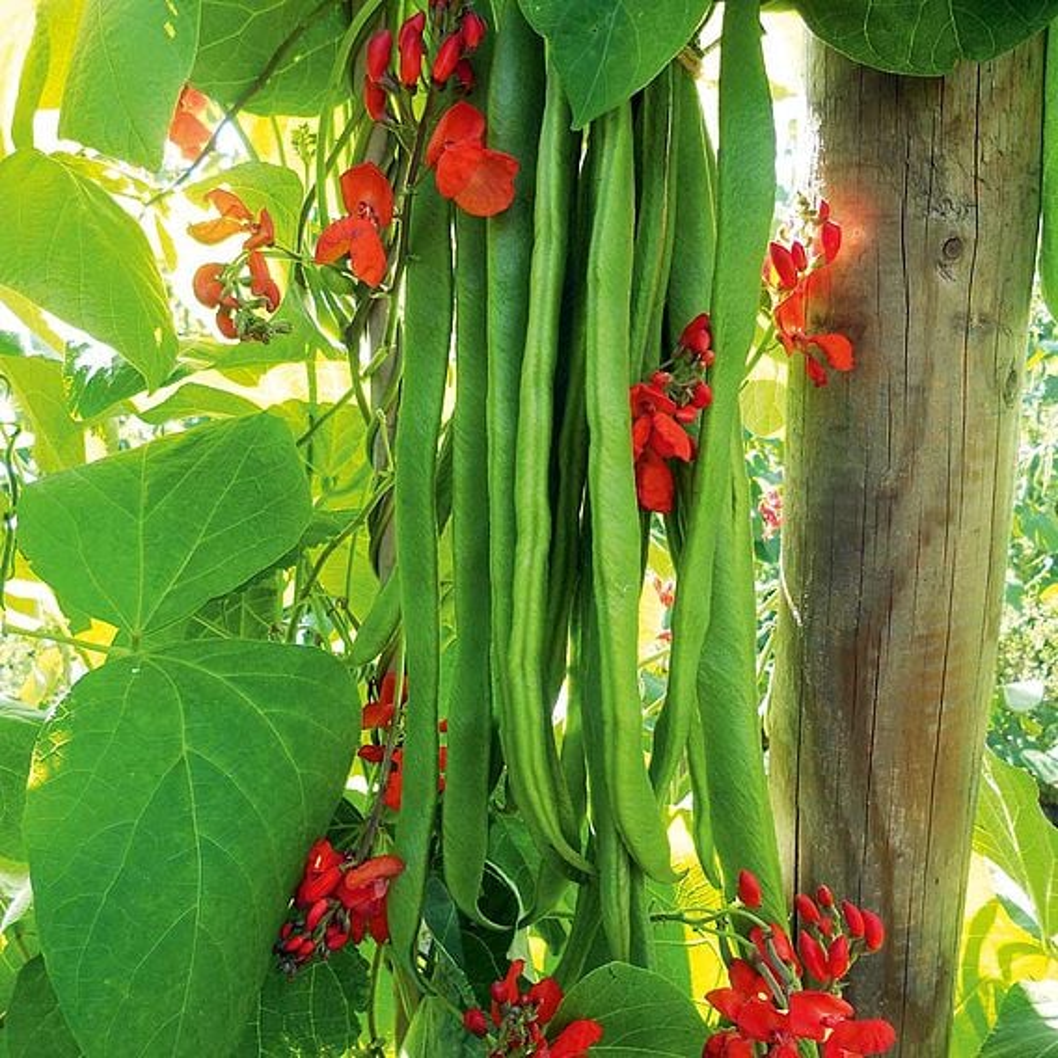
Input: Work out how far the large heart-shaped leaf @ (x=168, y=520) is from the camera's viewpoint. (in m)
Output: It's about 0.746 metres away.
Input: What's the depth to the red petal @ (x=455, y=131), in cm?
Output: Its depth is about 65.4 centimetres.
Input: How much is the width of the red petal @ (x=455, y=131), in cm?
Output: My estimate is 1.5 centimetres.
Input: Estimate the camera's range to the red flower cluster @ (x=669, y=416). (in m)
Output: Somewhere near 0.651 metres.
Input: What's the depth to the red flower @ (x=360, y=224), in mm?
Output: Its depth is about 675 millimetres.
